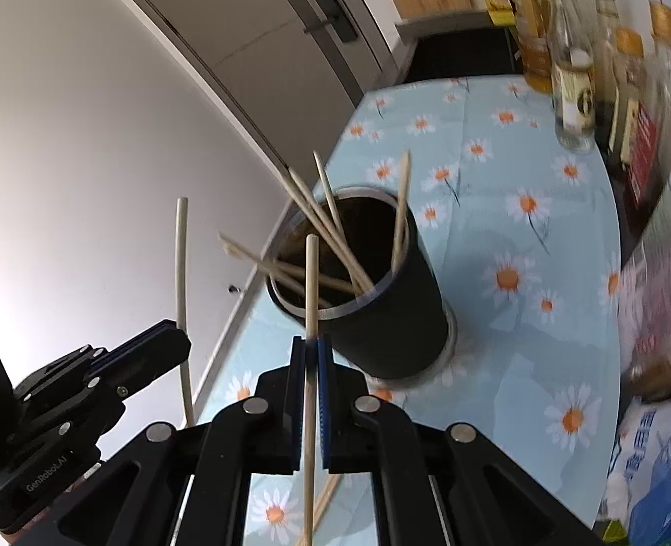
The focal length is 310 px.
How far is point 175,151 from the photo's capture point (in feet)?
4.223

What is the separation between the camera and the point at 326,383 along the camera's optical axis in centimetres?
9.0

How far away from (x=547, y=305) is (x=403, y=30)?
40.29 inches

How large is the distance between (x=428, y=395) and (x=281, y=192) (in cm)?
184.6

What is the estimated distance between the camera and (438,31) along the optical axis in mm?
730

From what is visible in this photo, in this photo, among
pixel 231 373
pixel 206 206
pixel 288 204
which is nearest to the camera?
pixel 231 373

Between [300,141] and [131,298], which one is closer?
[131,298]

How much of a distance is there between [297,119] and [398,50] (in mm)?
775

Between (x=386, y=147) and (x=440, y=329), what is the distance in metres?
0.367

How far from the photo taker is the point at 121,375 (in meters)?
0.105

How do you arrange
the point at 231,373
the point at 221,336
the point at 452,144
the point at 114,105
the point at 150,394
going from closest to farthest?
the point at 231,373, the point at 452,144, the point at 114,105, the point at 150,394, the point at 221,336

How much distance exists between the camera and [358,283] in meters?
0.247

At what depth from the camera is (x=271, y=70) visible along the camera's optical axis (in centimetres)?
118.2

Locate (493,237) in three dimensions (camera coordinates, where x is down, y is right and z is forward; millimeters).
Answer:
(-40, 185, 325)

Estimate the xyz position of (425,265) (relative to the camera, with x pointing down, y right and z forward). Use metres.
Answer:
(-0.005, 0.059, 0.197)

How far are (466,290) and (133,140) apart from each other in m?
1.445

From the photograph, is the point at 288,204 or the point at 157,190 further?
the point at 288,204

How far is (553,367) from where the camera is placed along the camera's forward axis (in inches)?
8.85

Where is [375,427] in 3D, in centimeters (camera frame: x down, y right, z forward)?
(4.0, 1.1, 7.4)

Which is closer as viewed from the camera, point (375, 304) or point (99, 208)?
point (375, 304)

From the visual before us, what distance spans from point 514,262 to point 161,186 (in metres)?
1.452

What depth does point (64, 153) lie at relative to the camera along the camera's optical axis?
32.32 inches

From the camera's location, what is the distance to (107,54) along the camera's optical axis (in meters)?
0.849
